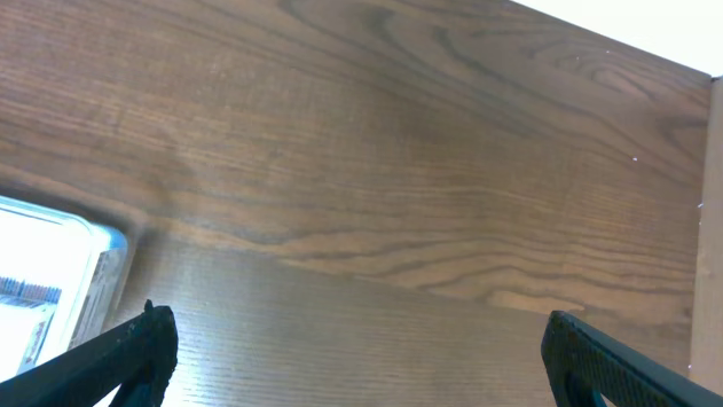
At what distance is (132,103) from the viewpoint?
338 mm

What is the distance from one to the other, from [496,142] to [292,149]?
225mm

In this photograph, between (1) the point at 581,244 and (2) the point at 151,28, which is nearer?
(2) the point at 151,28

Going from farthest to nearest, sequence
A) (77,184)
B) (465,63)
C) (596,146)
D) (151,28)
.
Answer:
(596,146) > (465,63) > (151,28) > (77,184)

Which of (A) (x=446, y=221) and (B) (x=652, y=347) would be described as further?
(B) (x=652, y=347)

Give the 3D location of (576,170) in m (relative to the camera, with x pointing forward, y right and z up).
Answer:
(0.437, 0.254, 0.039)

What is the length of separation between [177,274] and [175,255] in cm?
1.8

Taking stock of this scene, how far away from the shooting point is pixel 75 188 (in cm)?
32.2

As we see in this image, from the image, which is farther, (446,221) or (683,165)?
(683,165)

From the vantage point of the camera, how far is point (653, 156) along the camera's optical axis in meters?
0.464

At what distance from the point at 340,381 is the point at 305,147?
23.0cm

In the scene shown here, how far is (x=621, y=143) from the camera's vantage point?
45.5 cm

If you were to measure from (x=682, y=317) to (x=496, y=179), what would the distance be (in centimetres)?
29.4

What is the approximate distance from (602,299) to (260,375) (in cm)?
38.5

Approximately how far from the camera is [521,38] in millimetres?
436

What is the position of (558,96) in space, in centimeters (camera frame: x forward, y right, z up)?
(44.0, 23.4, 12.7)

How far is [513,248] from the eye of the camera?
1.344 feet

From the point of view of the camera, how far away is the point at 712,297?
44.7 centimetres

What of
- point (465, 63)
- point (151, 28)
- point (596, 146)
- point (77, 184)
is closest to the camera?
point (77, 184)

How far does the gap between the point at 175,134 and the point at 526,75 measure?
386 millimetres

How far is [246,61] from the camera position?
1.193ft

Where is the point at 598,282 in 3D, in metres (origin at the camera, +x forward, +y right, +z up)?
(0.430, 0.275, -0.092)

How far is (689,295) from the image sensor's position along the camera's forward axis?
1.498 feet
